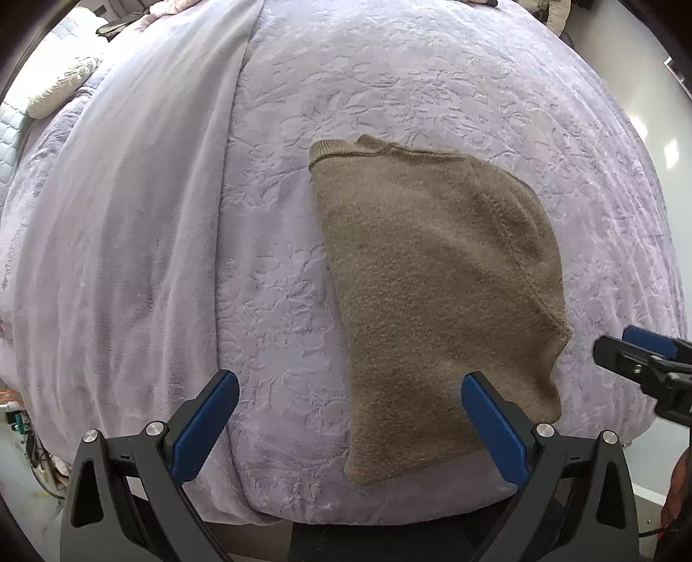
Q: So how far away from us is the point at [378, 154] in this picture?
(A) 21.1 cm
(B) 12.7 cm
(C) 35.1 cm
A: A
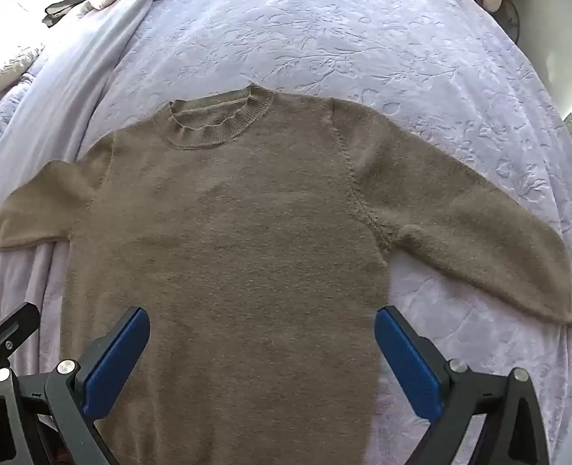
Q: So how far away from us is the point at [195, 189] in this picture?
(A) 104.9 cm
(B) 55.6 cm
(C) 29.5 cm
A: C
